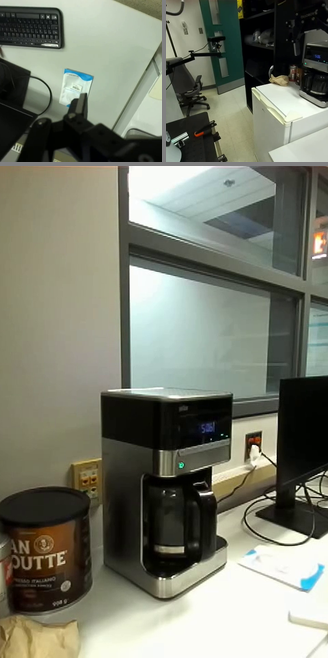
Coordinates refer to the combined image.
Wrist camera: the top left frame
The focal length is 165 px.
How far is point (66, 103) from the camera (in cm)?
83.7
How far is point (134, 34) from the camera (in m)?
0.651
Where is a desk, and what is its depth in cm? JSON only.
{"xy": [115, 67], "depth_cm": 71.9}
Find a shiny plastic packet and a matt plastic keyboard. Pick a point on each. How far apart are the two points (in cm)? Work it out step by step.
Shiny plastic packet: pixel (76, 88), depth ≈ 79.1 cm
Matt plastic keyboard: pixel (12, 28), depth ≈ 71.1 cm
Offset in the image plane ≈ 36.8 cm
Depth offset = 79.1 − 71.1 = 8.0 cm
Distance = √(offset in the image plane² + depth offset²) = √(36.8² + 8.0²) = 37.7 cm
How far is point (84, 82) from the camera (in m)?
0.772
